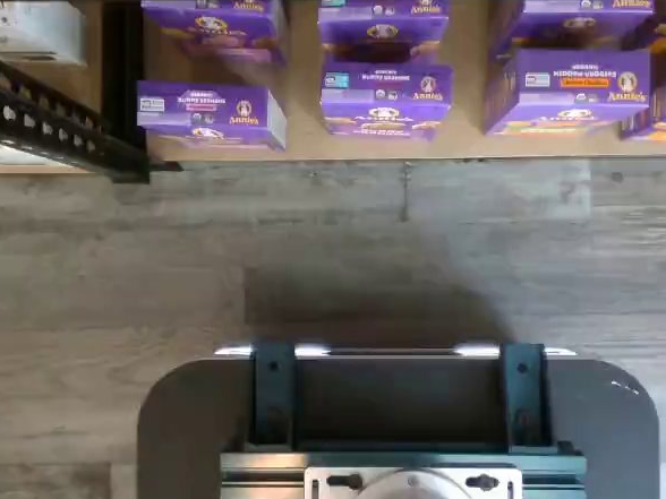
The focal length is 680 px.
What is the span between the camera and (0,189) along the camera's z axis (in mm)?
1067

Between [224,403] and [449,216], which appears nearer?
[224,403]

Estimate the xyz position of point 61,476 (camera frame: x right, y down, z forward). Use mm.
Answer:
(-412, 346, 1053)

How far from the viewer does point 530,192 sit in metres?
1.014

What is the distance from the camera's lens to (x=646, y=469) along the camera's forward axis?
26.29 inches

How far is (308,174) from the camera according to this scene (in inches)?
40.70

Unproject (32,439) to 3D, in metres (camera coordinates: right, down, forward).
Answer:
(-0.458, 0.290, 1.057)

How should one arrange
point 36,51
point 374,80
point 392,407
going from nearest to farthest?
1. point 392,407
2. point 374,80
3. point 36,51

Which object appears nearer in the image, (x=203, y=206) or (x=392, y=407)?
(x=392, y=407)

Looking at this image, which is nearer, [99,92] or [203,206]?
[99,92]

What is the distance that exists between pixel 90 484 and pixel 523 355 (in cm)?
72.8

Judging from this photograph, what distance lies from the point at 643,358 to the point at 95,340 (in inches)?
32.37

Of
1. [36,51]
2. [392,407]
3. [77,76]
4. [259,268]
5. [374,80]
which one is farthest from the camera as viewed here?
[259,268]

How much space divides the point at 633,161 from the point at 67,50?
0.806 m

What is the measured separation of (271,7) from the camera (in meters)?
0.754

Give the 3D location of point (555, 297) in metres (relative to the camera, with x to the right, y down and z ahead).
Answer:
(0.331, 0.071, 1.010)

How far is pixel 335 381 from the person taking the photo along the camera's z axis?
68.2 cm

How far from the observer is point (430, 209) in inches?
40.23

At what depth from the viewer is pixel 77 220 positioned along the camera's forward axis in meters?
1.057

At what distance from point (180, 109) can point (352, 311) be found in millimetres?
419

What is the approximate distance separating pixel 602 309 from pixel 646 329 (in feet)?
0.231

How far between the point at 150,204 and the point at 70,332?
230 mm

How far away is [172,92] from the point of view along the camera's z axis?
0.749 m
